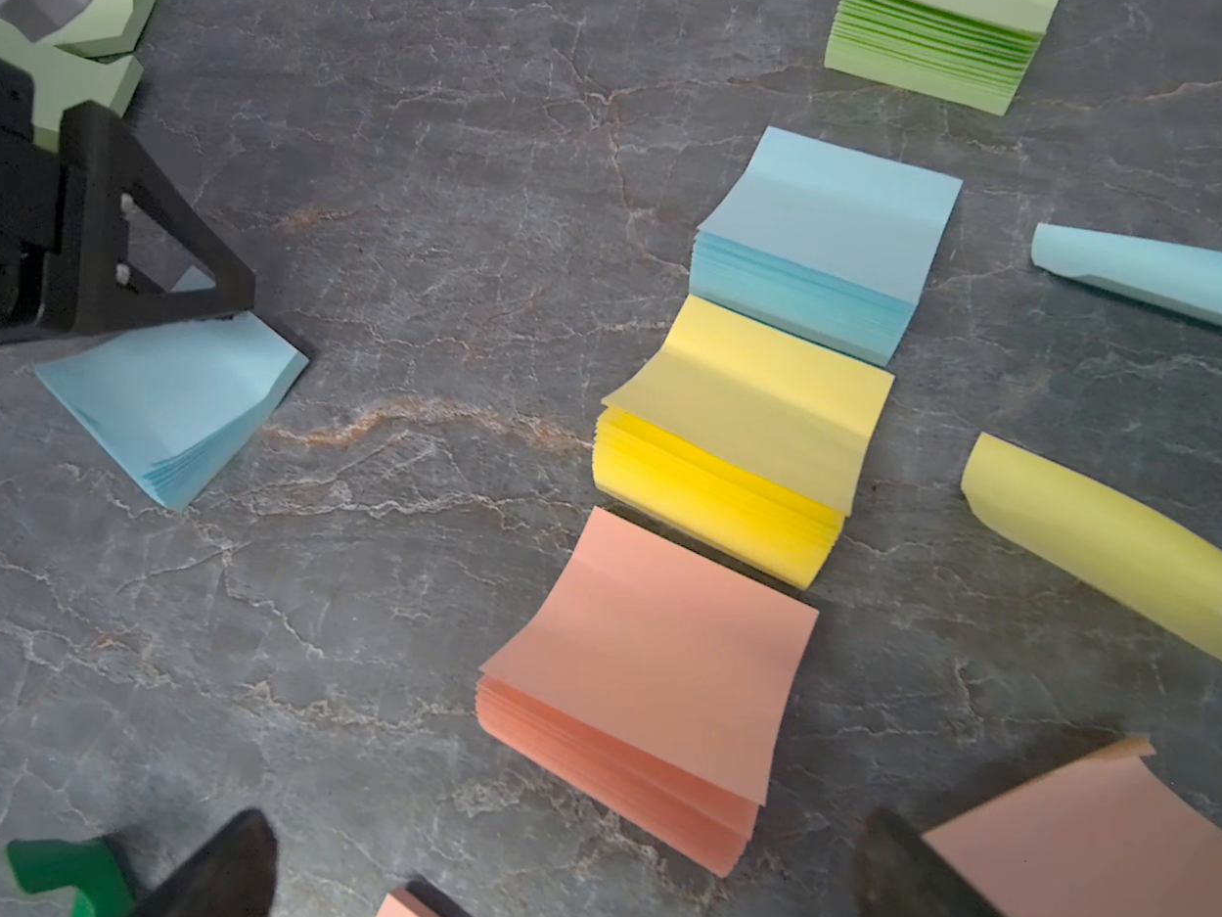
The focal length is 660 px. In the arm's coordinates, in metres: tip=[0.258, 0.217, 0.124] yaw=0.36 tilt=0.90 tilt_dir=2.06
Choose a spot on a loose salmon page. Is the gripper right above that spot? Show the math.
Loose salmon page: at (1157, 906)
Spot straight below the gripper: (619, 829)
Offset right in the image: about 0.136 m
Offset up in the image: about -0.015 m
Image right, in the arm's axes = (cos(yaw), sin(yaw)) = (cos(0.36), sin(0.36)) = (0.936, 0.352)
Image up, in the arm's axes = (-sin(yaw), cos(yaw)) = (-0.352, 0.936)
Move = offset right * image right + offset up * image up = 0.136 * (0.936, 0.352) + (-0.015) * (-0.352, 0.936) = (0.133, 0.034) m
Goal = tip + move = (0.258, 0.217) + (0.133, 0.034) = (0.391, 0.251) m
Distance to move = sqrt(0.133^2 + 0.034^2) = 0.137 m
Lined up (within 0.02 m)? 0.137 >= 0.02, so no
